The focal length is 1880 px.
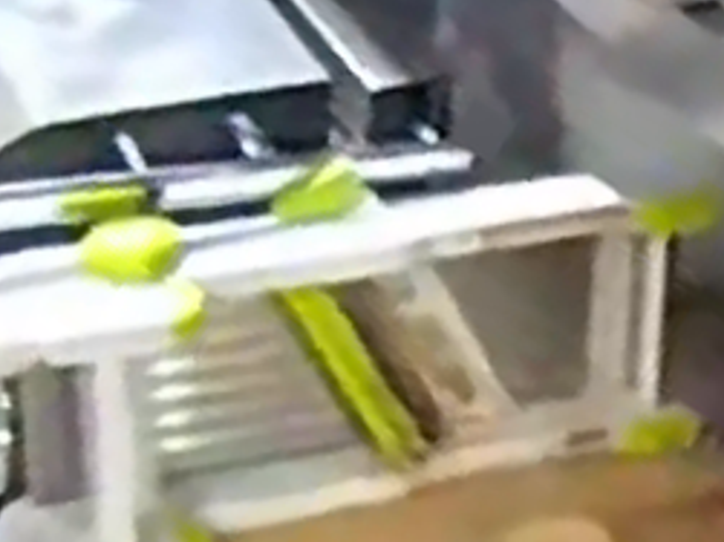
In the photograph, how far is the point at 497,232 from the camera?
34.90 inches

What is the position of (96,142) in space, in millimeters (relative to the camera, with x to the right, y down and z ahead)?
(-122, -59, 863)

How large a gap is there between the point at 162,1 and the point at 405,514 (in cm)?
29.0

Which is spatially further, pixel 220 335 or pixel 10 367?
pixel 220 335

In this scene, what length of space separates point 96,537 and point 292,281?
145 mm

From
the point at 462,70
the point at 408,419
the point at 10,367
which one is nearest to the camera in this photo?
the point at 10,367

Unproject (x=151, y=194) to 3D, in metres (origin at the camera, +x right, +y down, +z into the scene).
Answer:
(-0.096, -0.035, 0.860)

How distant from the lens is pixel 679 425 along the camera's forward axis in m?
0.960

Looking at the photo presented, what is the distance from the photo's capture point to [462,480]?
93.0 centimetres

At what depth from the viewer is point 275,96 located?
0.905 metres

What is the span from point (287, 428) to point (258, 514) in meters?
0.062

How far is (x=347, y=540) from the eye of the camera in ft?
2.964

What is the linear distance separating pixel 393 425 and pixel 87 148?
191 millimetres

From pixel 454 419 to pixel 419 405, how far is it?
2.4 cm

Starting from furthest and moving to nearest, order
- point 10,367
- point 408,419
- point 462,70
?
point 462,70 > point 408,419 > point 10,367

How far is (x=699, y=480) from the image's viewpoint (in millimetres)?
947

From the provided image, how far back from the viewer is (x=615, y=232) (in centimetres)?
91.1

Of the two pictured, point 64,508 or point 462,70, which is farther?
point 462,70

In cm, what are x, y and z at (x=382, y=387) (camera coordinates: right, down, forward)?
(1.0, 5.5, 88.4)

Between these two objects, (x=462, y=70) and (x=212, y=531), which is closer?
(x=212, y=531)

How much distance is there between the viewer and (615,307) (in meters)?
0.947

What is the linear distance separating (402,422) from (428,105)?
15.8 centimetres

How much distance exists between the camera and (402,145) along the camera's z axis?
0.909 metres
